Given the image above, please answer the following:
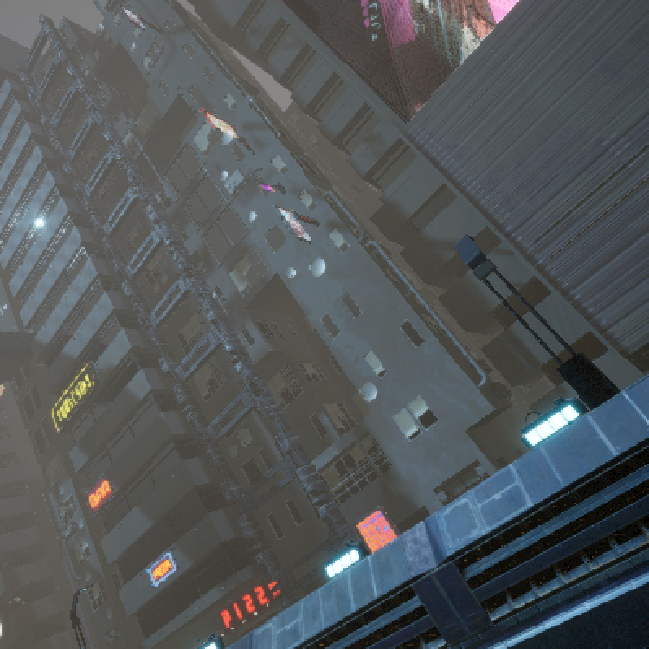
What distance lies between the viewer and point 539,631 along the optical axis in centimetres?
872

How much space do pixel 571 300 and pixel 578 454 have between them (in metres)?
11.1

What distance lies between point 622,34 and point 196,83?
2338 cm

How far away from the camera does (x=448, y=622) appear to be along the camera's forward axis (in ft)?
32.4

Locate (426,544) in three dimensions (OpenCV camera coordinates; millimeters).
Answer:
(2001, 4417, 10811)

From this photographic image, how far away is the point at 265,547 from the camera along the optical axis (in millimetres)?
25597

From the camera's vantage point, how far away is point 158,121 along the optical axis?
111 feet

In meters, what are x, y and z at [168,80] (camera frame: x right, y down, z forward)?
(-10.55, -16.34, 33.71)

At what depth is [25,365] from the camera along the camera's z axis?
3886 centimetres

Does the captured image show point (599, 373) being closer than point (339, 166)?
Yes

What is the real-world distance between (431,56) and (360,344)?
29.7 meters

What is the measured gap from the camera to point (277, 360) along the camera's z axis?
2937 centimetres

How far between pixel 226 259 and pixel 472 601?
23.6 meters

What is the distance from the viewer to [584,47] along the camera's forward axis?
1930 cm

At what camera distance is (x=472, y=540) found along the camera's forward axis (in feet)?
32.3

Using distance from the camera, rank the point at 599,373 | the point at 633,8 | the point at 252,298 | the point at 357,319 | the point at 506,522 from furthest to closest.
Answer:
the point at 252,298
the point at 357,319
the point at 633,8
the point at 599,373
the point at 506,522

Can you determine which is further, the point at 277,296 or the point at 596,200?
the point at 277,296

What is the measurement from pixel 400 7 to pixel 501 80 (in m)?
26.6

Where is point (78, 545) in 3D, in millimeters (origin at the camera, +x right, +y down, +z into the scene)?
(-16559, 14834, 33601)

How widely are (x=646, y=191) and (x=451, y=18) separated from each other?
3135 cm

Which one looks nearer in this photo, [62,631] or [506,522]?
[506,522]

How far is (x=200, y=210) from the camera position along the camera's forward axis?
31491 millimetres

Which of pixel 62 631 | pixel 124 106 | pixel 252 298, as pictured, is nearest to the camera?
pixel 252 298
